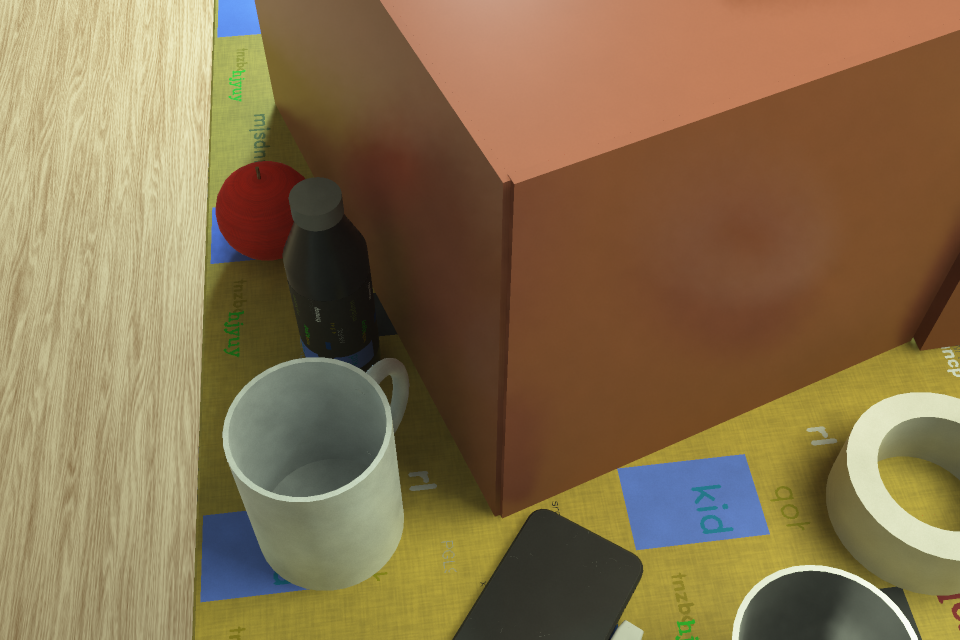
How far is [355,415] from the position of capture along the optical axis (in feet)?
2.080

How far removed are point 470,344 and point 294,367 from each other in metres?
0.104

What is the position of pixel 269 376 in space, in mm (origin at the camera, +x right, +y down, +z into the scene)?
(-116, 31, 594)

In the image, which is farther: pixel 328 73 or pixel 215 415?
pixel 215 415

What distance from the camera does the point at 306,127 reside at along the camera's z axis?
0.793 m

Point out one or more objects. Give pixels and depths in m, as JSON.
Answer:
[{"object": "bottle", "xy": [330, 277], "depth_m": 0.630}]

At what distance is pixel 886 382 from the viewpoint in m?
0.723

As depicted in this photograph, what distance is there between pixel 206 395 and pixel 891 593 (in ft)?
1.467

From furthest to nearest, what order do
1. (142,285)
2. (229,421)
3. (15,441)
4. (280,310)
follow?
1. (142,285)
2. (15,441)
3. (280,310)
4. (229,421)

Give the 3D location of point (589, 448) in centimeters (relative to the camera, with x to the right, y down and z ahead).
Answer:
(6.6, 7.7, 64.3)

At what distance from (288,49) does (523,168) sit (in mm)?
374

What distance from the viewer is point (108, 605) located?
1341mm

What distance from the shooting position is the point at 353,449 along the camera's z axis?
2.198 feet

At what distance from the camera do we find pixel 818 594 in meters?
0.541

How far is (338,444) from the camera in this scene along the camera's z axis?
2.195 ft

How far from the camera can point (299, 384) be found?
0.612 meters

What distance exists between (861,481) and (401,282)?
300mm

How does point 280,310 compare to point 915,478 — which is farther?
point 280,310
